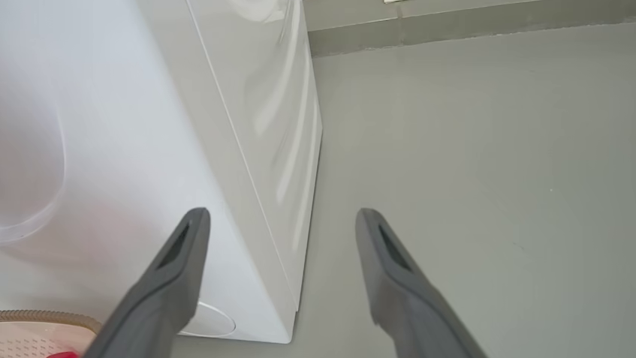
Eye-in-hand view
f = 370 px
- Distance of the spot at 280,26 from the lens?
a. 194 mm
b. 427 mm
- b. 427 mm
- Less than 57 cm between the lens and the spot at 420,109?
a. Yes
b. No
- b. No
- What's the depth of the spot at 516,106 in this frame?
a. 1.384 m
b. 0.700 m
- b. 0.700 m
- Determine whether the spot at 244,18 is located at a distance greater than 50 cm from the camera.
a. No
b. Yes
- a. No
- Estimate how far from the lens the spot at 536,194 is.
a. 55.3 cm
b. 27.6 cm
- a. 55.3 cm
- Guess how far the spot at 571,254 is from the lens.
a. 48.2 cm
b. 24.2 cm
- a. 48.2 cm
